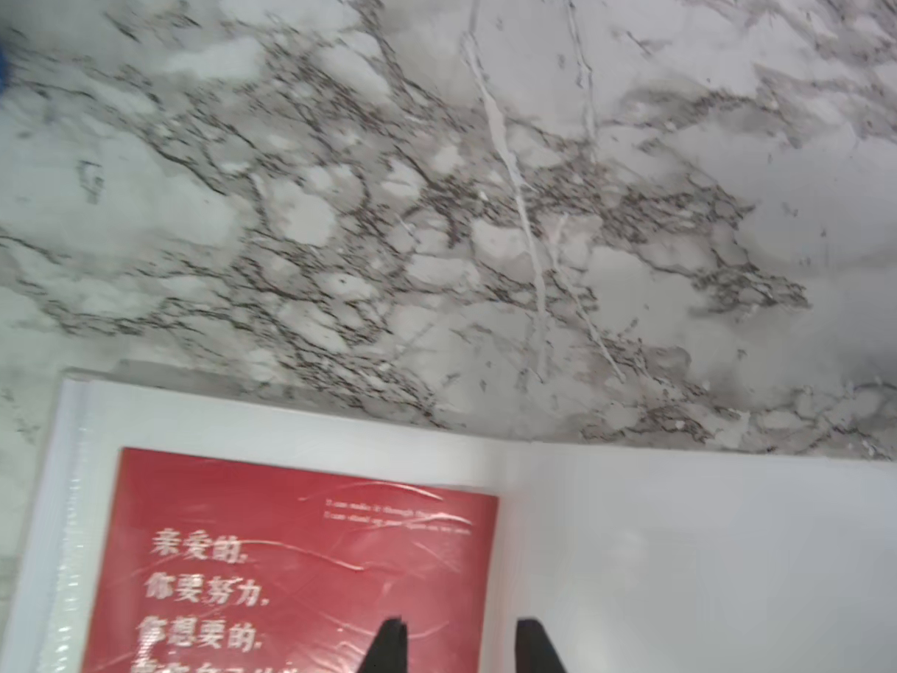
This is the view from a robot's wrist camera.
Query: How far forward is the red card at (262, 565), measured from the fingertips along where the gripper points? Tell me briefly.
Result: About 6.9 cm along the axis.
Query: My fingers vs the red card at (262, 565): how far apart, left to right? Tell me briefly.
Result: 7.0 cm to the left or so.
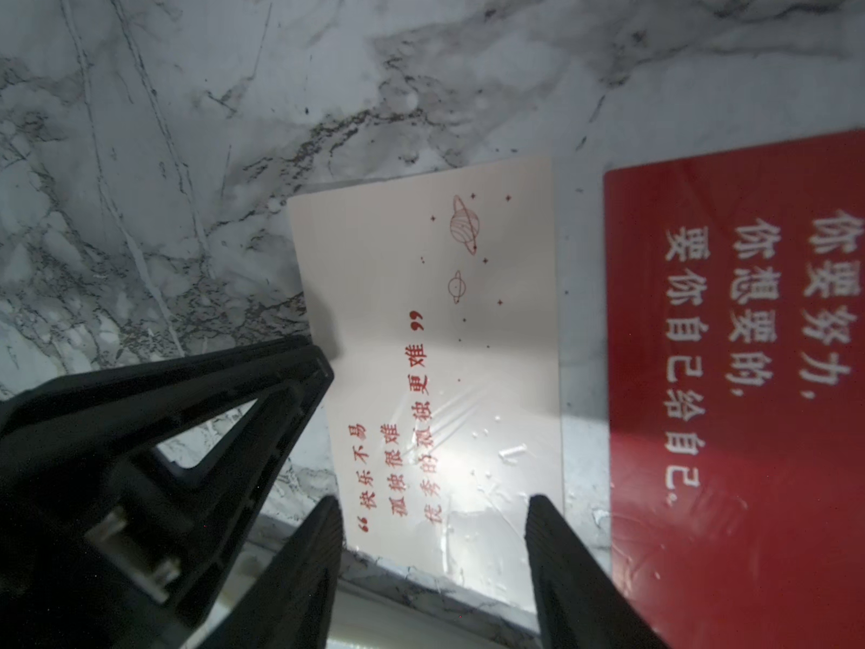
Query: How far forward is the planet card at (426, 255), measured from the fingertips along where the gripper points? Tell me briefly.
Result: About 5.7 cm along the axis.
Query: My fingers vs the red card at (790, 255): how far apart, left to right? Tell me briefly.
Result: 8.5 cm to the right or so.
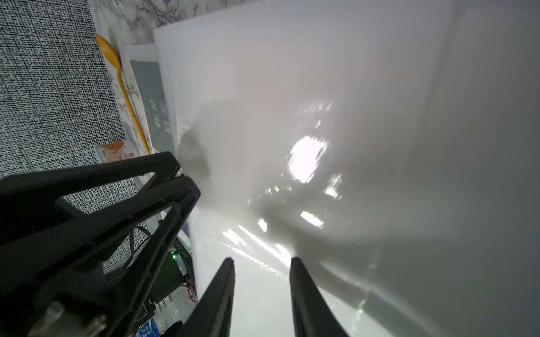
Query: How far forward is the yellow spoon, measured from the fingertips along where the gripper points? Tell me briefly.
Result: About 25.8 cm along the axis.
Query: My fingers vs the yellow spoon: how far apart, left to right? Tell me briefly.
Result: 23.7 cm to the left or so.
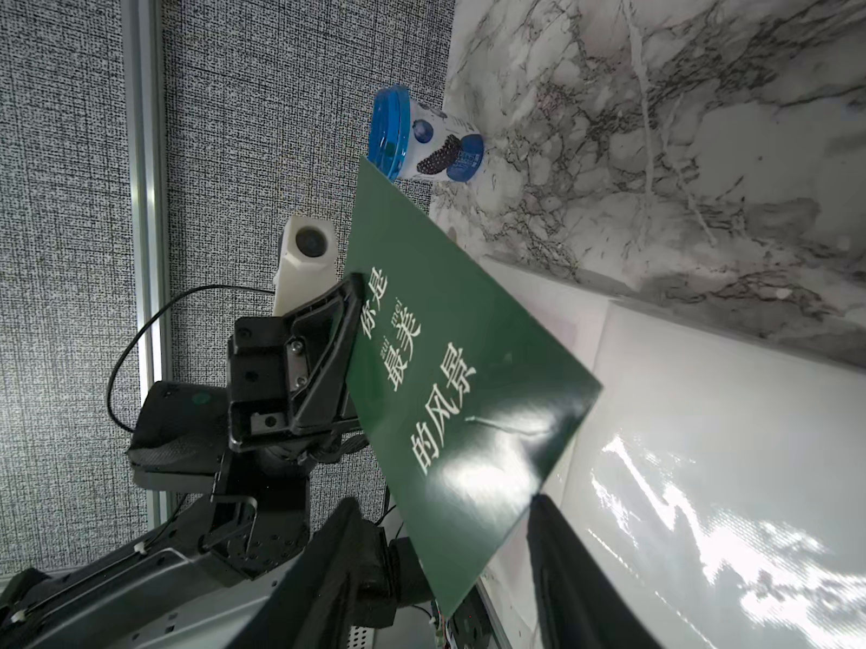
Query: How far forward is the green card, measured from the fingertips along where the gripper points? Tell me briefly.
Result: About 2.5 cm along the axis.
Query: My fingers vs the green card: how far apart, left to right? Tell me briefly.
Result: 0.7 cm to the right or so.
